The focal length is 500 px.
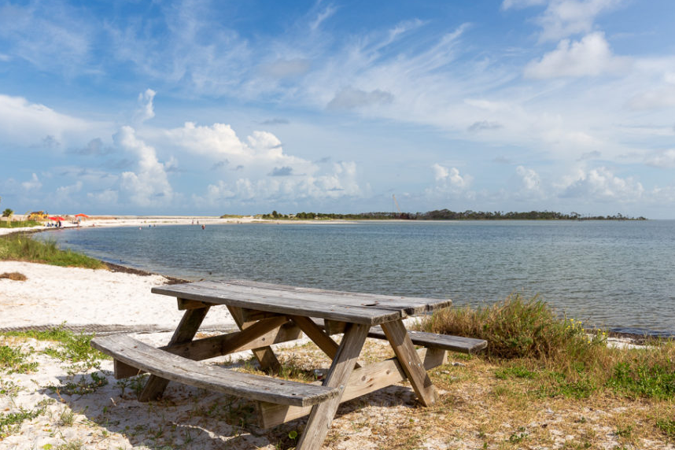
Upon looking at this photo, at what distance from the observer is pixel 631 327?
42.5 feet

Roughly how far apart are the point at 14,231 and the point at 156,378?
5405 cm

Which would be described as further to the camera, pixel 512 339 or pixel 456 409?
pixel 512 339

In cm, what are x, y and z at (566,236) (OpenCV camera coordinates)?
(3497, 181, 7812)

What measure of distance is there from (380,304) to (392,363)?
2.55 ft

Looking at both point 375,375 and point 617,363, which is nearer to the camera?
point 375,375

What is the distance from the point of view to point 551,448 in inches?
154

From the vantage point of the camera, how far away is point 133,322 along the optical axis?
9547 millimetres

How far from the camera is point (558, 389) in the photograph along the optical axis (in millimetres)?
5338

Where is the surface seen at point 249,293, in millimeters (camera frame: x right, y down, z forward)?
(-839, 660, 4758)

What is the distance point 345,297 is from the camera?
4.60 metres

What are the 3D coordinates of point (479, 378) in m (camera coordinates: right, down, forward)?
(1.62, 1.77, 5.78)

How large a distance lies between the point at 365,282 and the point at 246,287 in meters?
16.1

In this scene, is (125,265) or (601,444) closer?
(601,444)

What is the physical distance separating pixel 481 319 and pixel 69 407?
213 inches

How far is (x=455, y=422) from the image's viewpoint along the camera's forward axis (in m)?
4.43

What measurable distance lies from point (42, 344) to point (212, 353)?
8.49ft

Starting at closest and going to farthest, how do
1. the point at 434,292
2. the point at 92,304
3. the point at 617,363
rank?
the point at 617,363 → the point at 92,304 → the point at 434,292

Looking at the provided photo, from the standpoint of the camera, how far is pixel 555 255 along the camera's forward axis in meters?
38.3

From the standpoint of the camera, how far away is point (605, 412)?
184 inches

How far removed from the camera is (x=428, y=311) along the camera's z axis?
422cm

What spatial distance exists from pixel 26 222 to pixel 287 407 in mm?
84707

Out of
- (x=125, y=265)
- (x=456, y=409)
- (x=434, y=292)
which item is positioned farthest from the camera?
(x=125, y=265)
